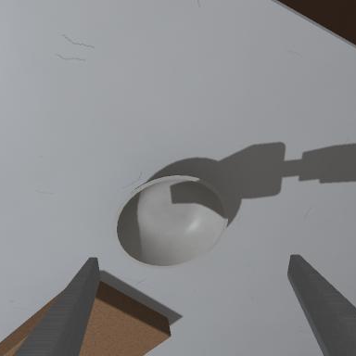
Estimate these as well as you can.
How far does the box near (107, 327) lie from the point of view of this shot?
Approx. 25.5 centimetres

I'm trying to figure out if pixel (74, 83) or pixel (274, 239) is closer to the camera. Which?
Pixel (74, 83)

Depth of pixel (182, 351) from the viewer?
Approx. 33.9 centimetres

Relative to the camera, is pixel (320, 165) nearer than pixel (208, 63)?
No

